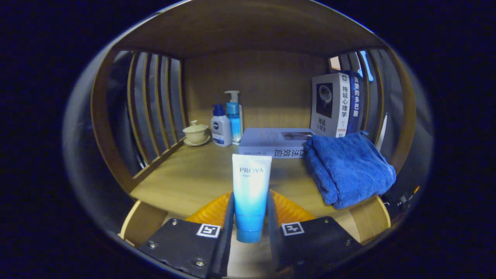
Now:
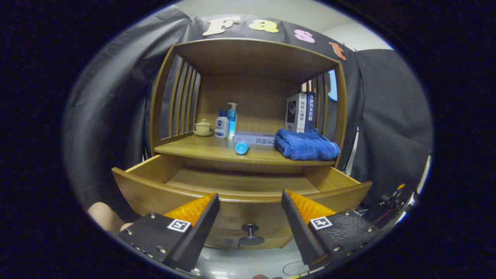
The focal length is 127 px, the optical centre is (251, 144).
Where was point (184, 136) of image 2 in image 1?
[171, 152]
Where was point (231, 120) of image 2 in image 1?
[232, 118]
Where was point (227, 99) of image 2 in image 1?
[223, 86]
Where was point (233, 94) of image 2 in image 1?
[231, 78]
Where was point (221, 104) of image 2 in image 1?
[216, 95]
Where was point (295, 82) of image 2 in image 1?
[322, 55]
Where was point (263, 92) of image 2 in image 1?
[276, 69]
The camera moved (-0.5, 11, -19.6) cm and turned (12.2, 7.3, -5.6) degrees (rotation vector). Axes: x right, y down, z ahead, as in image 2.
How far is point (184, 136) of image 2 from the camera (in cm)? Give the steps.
In image 1: (171, 152)
Lens distortion: too large to triangulate
Depth ≈ 49.3 cm
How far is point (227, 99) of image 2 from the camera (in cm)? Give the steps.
In image 1: (223, 86)
Lens distortion: too large to triangulate
Depth ≈ 61.1 cm
